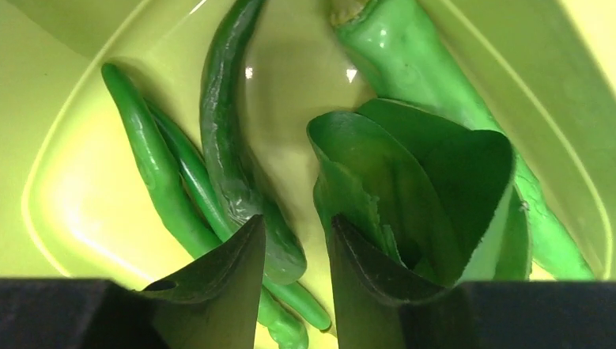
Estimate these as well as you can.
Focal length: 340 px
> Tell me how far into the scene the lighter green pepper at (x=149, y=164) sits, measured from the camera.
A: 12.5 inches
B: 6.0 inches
B: 6.0 inches
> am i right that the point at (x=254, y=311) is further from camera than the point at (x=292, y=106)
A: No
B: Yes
A: No
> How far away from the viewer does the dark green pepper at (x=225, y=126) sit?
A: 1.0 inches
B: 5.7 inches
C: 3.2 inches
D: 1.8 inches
B: 5.7 inches
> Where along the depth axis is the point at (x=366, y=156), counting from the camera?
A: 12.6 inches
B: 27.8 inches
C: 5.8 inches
C: 5.8 inches
